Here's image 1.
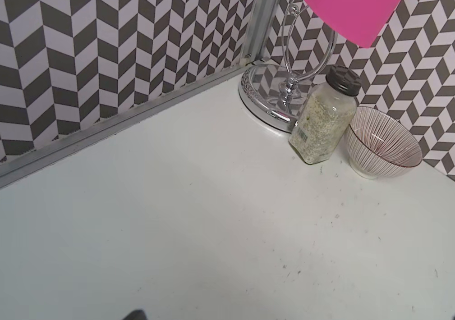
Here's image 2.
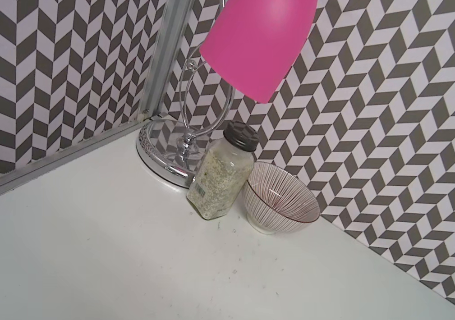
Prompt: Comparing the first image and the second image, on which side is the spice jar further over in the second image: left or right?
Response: left

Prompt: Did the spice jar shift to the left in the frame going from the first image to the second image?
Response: yes

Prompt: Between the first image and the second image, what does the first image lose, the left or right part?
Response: right

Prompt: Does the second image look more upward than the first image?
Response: yes

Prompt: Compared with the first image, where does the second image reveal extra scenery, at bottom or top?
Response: top

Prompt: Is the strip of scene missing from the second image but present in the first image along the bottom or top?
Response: bottom

